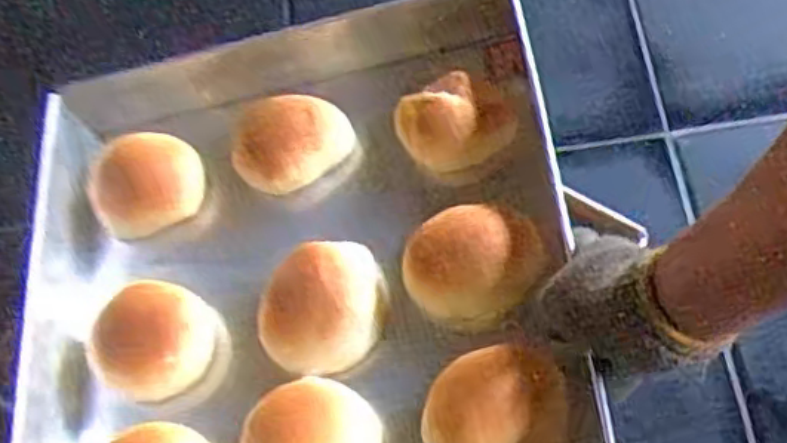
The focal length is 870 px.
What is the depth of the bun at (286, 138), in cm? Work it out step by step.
Edges: (231, 144), (356, 144)
True size ≈ 10.5 cm
Size in pixels = 356 - 231 = 125 px
Depth = focal length * true size / size in pixels = 870 * 10.5 / 125 = 73.1 cm
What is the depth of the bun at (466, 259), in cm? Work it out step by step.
Edges: (401, 262), (549, 262)
True size ≈ 11.0 cm
Size in pixels = 549 - 401 = 148 px
Depth = focal length * true size / size in pixels = 870 * 11.0 / 148 = 64.7 cm
